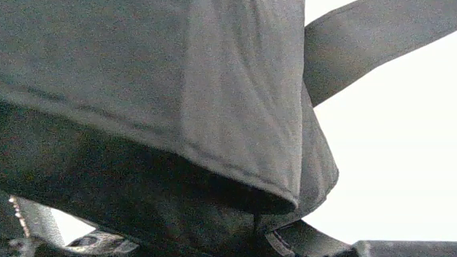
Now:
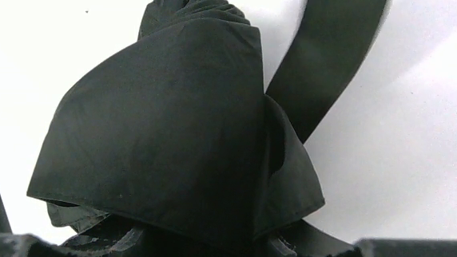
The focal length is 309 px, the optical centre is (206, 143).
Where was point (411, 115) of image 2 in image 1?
out of view
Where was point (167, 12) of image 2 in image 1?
out of view
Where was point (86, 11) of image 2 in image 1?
out of view
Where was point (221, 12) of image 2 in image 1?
out of view
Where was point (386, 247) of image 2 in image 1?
on the gripper
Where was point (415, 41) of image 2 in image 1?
out of view
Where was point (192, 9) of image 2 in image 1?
out of view
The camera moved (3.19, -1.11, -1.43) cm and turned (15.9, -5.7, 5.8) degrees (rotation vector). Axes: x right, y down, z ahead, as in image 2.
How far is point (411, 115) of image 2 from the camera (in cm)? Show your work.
Same point in image 1: out of view, so can't triangulate
Depth by eye ≈ 15.8 cm
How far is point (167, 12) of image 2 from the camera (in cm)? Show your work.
Same point in image 1: out of view, so can't triangulate
Depth by eye ≈ 14.4 cm
